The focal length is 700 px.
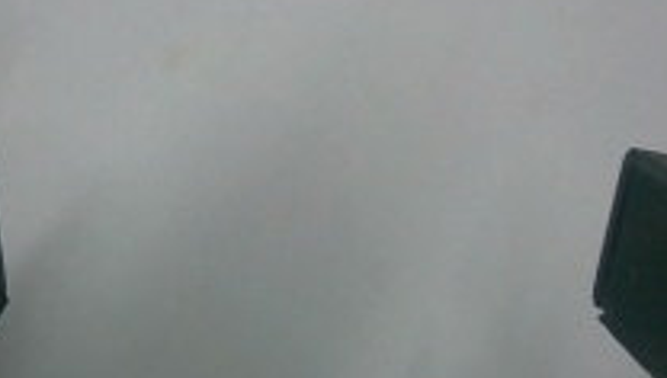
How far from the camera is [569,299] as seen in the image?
14.1 cm

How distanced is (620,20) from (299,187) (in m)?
0.10

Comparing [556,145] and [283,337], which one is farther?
[556,145]

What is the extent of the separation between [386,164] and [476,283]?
0.110 ft

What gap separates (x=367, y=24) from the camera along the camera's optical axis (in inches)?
7.24

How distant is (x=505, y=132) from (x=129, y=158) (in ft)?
0.28

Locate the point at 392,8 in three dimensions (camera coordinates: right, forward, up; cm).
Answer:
(1.5, 18.7, 4.7)

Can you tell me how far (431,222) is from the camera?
150mm

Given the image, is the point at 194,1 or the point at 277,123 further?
the point at 194,1

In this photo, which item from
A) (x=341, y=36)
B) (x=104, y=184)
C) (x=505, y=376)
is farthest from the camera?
(x=341, y=36)

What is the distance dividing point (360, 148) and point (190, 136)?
0.04m

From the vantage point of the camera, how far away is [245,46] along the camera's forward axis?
0.18 metres

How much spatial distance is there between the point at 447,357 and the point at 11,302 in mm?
87

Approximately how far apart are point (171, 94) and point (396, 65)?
0.06 meters

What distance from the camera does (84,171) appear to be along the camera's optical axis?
0.15m

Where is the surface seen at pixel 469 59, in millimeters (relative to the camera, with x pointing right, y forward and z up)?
(33, 177, 32)

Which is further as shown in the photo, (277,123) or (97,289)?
(277,123)

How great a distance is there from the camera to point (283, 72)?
17.3cm

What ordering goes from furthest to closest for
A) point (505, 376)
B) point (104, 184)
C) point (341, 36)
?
point (341, 36), point (104, 184), point (505, 376)

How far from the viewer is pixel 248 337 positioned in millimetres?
133

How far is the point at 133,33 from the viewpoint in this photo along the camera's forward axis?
18.0cm

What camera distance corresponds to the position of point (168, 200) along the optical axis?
150mm

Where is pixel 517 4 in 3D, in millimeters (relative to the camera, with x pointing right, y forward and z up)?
(47, 190, 48)
